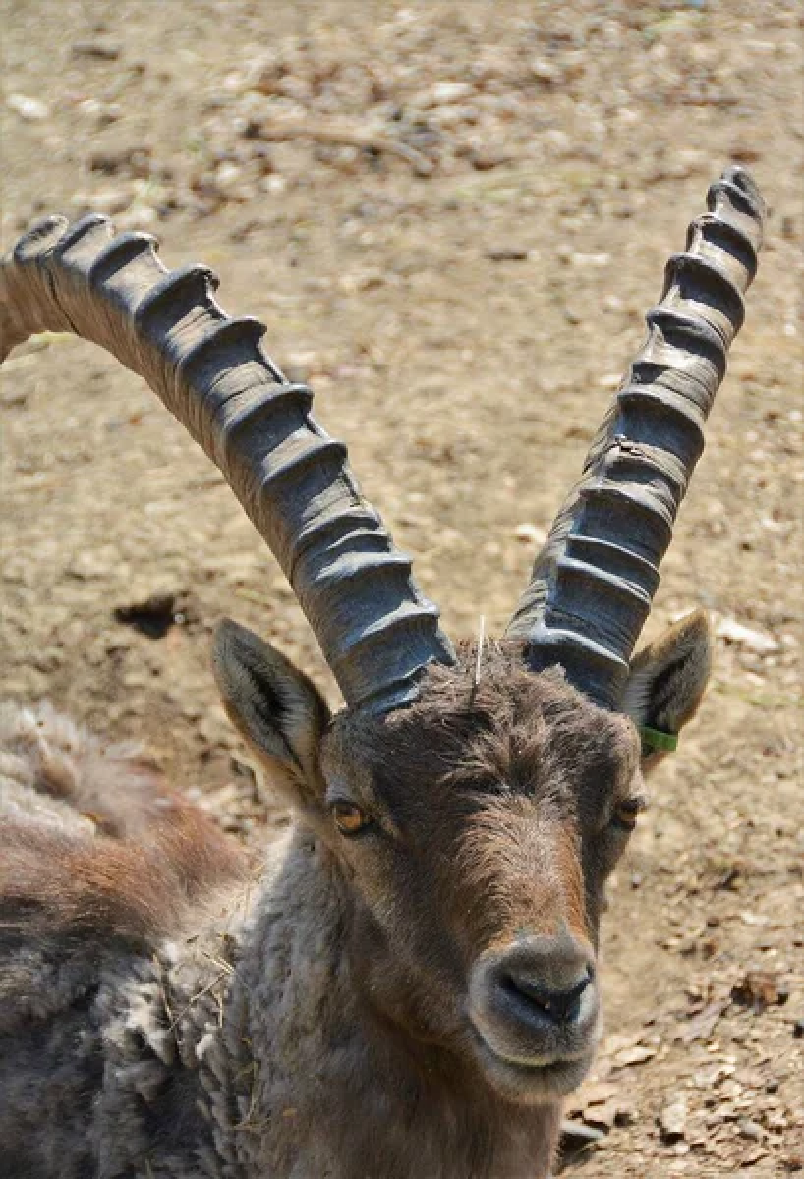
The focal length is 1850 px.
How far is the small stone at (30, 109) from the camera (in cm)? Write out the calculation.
Edge pixels: (6, 101), (48, 115)
Real size ≈ 39.0 cm
Size in pixels = √((48 - 6)² + (115 - 101)²) = 44 px
Depth = focal length × real size / size in pixels = 1850 × 39.0 / 44 = 1639.8 cm
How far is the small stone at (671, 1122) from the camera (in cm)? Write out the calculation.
Edge pixels: (676, 1097), (671, 1143)
Real size ≈ 20.4 cm
Size in pixels = √((676 - 671)² + (1143 - 1097)²) = 46 px
Depth = focal length × real size / size in pixels = 1850 × 20.4 / 46 = 820.4 cm
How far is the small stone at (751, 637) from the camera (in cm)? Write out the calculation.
Edge pixels: (716, 625), (779, 651)
Real size ≈ 39.6 cm
Size in pixels = √((779 - 716)² + (651 - 625)²) = 68 px
Depth = focal length × real size / size in pixels = 1850 × 39.6 / 68 = 1077.4 cm
